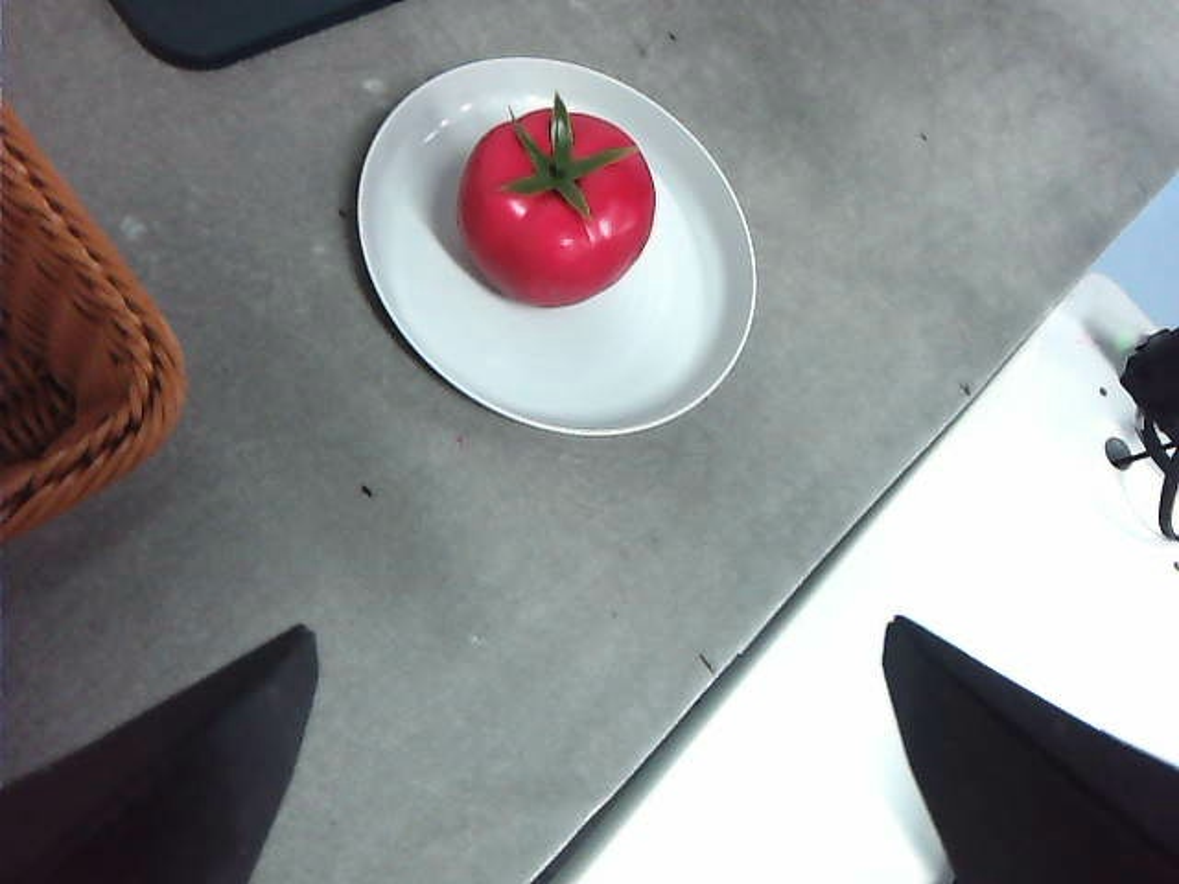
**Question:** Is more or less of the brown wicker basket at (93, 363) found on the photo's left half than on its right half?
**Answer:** More

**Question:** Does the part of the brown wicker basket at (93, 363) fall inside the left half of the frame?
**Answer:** Yes

